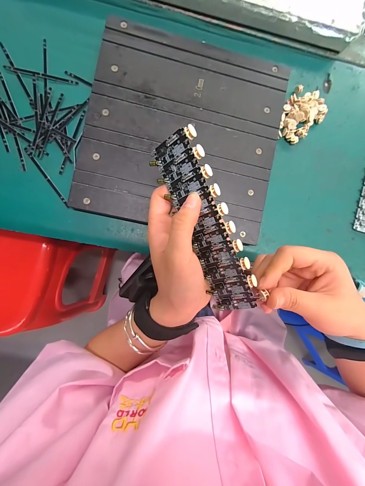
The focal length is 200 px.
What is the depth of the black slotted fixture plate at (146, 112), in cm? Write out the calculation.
Edges: (183, 37), (144, 224)
True size ≈ 23.5 cm
Size in the image = √((183 − 144)² + (224 − 37)²) = 191 px
Depth = focal length × true size / size in the image = 200 × 23.5 / 191 = 24.6 cm
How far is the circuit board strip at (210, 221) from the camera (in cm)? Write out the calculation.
Edges: (169, 136), (245, 308)
True size ≈ 15.8 cm
Size in the image = √((245 − 169)² + (308 − 136)²) = 188 px
Depth = focal length × true size / size in the image = 200 × 15.8 / 188 = 16.8 cm
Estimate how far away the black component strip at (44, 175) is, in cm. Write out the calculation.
Edges: (25, 147), (66, 204)
True size ≈ 8.3 cm
Size in the image = √((66 − 25)² + (204 − 147)²) = 70 px
Depth = focal length × true size / size in the image = 200 × 8.3 / 70 = 23.7 cm
